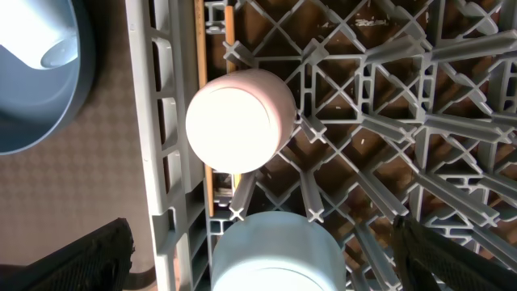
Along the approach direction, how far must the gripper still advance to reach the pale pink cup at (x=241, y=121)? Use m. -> About 0.07 m.
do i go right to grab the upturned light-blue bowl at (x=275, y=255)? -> Yes.
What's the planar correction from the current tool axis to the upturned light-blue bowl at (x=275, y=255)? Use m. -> Go 0.01 m right and 0.08 m down.
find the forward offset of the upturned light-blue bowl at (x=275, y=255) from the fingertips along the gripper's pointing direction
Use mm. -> 64 mm along the approach axis.
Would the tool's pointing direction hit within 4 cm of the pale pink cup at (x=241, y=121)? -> Yes.
